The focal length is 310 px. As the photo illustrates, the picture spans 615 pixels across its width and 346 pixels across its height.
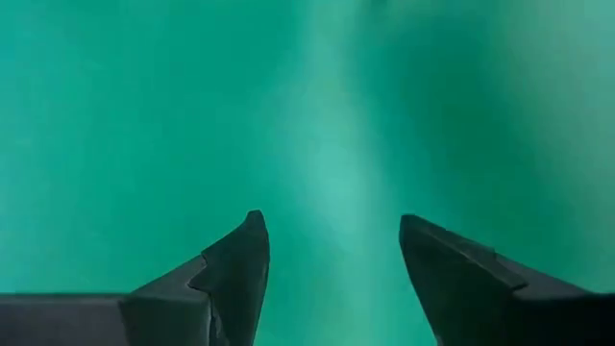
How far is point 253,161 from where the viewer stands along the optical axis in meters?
0.22

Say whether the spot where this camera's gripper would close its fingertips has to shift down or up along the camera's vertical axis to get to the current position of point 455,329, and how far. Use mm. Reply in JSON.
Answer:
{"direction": "down", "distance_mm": 18}

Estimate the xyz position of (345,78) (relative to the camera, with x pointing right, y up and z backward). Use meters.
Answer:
(0.026, 0.074, -0.239)

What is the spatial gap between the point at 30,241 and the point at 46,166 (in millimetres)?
49

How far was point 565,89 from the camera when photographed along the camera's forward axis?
0.27 meters

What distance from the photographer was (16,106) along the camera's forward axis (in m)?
0.21

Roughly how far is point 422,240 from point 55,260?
0.753 feet

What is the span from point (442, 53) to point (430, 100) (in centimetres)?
4.2

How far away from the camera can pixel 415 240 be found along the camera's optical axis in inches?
3.71

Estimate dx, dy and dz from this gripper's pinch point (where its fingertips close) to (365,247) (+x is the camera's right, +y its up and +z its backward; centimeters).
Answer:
(2.9, -3.5, -11.8)

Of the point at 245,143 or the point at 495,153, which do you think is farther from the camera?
the point at 495,153

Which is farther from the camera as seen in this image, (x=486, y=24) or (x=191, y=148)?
(x=486, y=24)

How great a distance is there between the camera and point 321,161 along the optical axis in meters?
0.23

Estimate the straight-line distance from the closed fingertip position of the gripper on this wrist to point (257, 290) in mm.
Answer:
37

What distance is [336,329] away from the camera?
0.22 metres

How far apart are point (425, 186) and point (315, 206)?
0.09 m

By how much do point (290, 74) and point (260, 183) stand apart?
0.09 m

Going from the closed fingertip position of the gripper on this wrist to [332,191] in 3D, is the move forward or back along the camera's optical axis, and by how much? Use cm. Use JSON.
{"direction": "forward", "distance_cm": 12.0}

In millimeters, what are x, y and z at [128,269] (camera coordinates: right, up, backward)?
(-122, -63, -204)

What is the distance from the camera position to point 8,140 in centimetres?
20.3

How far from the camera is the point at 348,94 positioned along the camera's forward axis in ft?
0.78

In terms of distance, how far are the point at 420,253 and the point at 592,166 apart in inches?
10.64

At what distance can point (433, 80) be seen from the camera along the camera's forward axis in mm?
249

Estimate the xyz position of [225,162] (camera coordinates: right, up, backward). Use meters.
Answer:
(-0.061, 0.008, -0.220)
